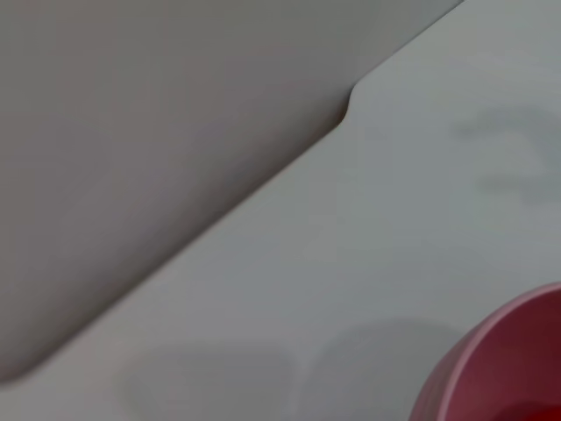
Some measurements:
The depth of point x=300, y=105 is 45.7 cm.
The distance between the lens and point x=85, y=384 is 33.8 cm.
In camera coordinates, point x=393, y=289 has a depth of 37.1 cm.
